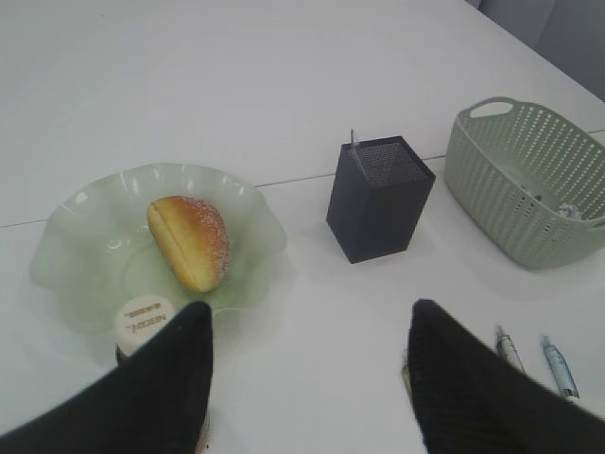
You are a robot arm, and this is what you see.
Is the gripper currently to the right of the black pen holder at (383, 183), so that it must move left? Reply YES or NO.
NO
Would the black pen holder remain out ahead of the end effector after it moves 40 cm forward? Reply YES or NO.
NO
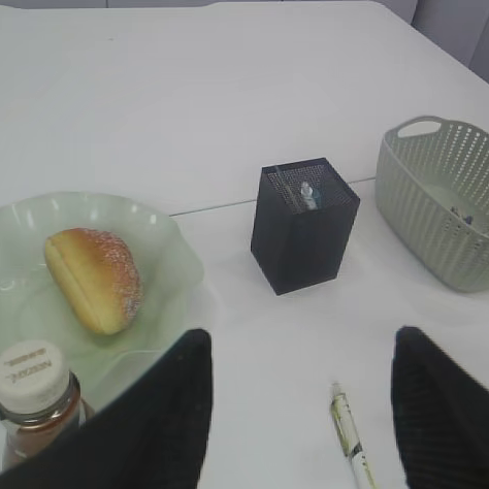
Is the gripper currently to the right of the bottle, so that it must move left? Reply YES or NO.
YES
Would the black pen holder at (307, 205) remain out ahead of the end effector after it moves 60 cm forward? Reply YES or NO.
NO
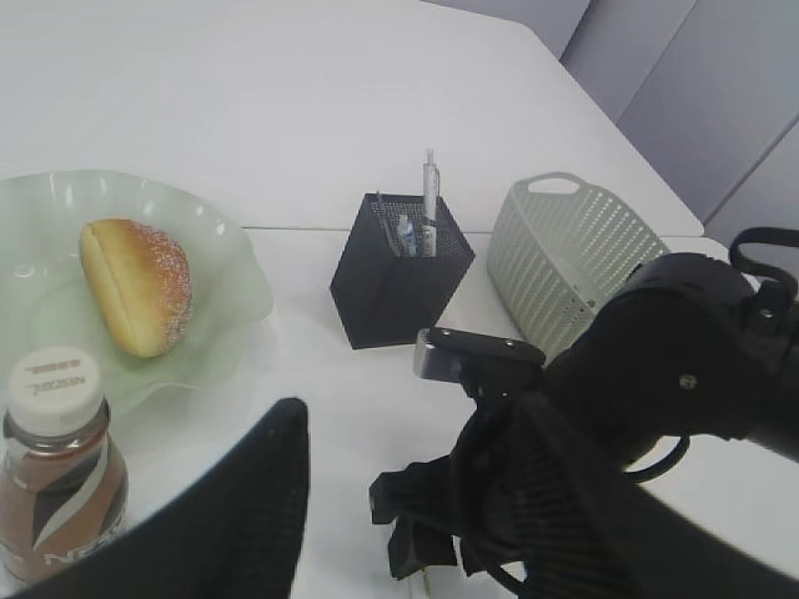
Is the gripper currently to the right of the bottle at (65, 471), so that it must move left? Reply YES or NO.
YES
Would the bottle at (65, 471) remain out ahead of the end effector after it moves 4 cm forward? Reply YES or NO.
YES
